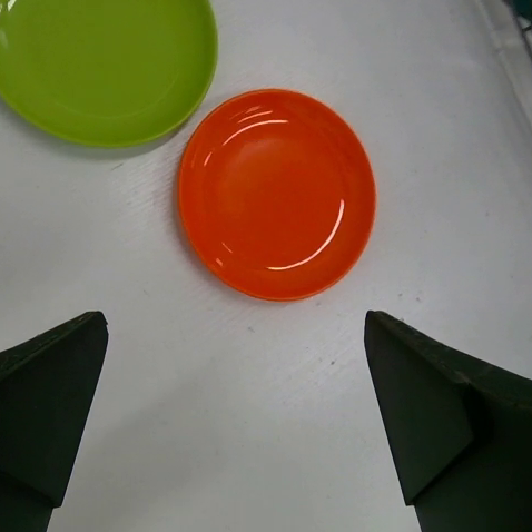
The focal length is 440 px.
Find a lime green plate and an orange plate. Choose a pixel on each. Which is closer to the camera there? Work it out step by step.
Lime green plate: pixel (104, 72), depth ≈ 28.4 cm
Orange plate: pixel (276, 183), depth ≈ 31.8 cm
Depths: 28.4 < 31.8
Answer: lime green plate
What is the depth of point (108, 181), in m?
0.290
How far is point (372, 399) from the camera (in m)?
0.352
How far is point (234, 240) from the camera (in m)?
0.309
